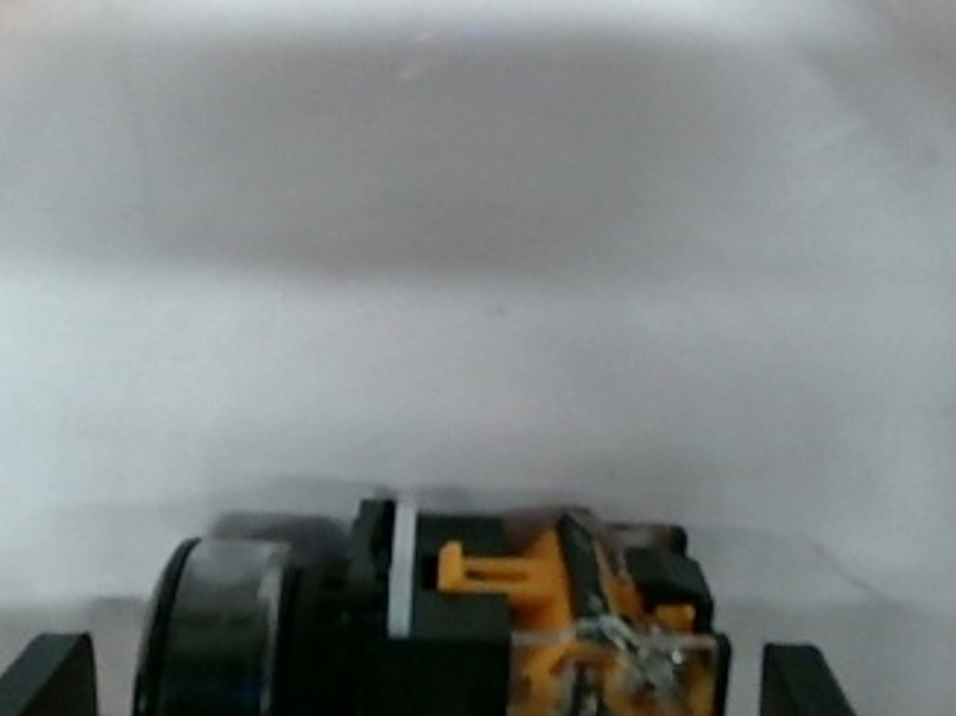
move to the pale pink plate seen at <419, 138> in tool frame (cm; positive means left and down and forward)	[0.1, -7.7, -1.7]
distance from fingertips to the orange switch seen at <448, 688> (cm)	3.8
